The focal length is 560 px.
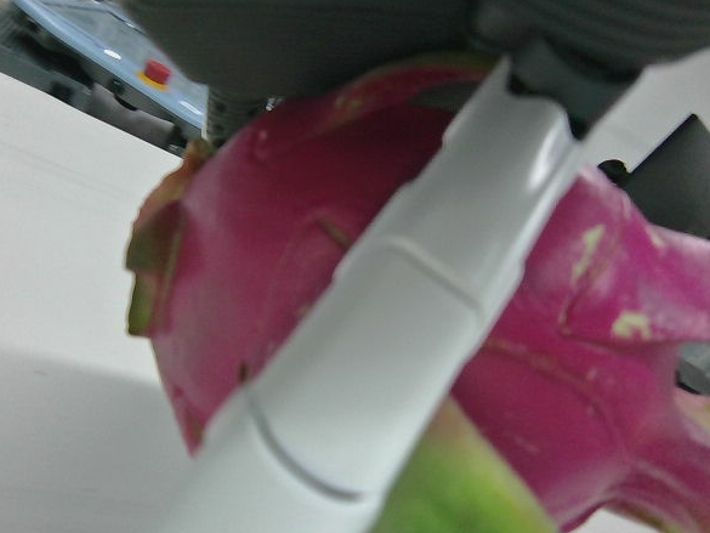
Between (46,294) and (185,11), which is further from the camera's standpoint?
(46,294)

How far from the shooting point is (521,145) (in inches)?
2.75

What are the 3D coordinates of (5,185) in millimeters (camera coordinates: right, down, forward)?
(-221, -51, 350)

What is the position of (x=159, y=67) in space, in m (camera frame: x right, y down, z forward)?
(-0.213, -0.217, 0.604)

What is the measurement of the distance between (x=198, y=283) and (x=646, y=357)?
0.259 ft

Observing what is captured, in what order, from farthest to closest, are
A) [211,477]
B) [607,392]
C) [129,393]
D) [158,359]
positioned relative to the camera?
[129,393] → [158,359] → [607,392] → [211,477]

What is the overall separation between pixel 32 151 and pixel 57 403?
8.90 inches

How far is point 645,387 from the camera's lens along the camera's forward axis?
0.305 feet

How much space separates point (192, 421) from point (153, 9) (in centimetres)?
7.7

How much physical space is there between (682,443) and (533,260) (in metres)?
0.04

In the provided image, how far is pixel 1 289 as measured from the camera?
0.28 meters

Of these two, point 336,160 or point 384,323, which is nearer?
point 384,323

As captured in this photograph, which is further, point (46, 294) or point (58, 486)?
point (46, 294)

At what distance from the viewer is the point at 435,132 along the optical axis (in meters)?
0.09

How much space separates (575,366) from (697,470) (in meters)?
0.03

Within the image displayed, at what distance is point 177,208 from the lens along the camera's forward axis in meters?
0.11

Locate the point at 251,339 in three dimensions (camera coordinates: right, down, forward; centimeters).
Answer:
(-1.8, 1.3, 9.7)

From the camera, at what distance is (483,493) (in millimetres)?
80

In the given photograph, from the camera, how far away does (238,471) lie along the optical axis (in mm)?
62

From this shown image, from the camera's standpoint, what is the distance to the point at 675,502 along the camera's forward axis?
97 millimetres

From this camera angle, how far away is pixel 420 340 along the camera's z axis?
0.06 meters

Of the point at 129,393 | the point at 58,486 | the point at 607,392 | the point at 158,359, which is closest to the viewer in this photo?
the point at 607,392
